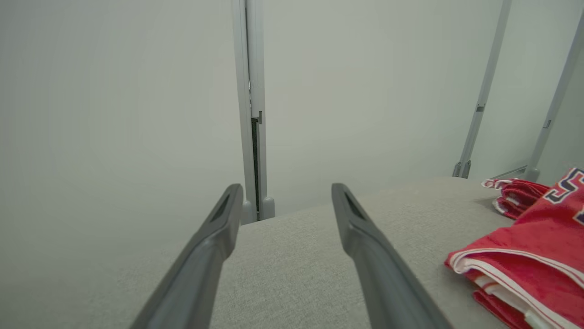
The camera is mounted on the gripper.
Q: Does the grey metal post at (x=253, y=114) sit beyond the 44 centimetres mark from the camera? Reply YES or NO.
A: YES
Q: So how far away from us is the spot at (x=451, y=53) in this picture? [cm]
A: 80.7 centimetres
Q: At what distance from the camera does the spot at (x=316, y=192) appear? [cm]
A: 78.4 centimetres
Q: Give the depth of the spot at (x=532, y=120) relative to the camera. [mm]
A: 1139 millimetres
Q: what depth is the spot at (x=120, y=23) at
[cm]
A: 42.4 centimetres
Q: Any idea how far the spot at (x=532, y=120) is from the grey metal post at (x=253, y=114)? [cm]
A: 151.2 centimetres
